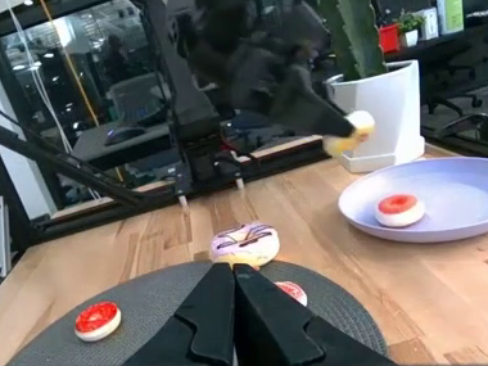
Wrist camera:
How far must I translate sideways so my jaws align with the donut @ x=247, y=244? Use a full sentence. The left-right offset of the donut @ x=247, y=244 with respect to the end effector is 4.6 centimeters to the right.
fingertips to the donut @ x=247, y=244, forward component along the tool axis only? Use a full sentence. The gripper's remaining advance to be level with the donut @ x=247, y=244 is 33.0 centimeters.
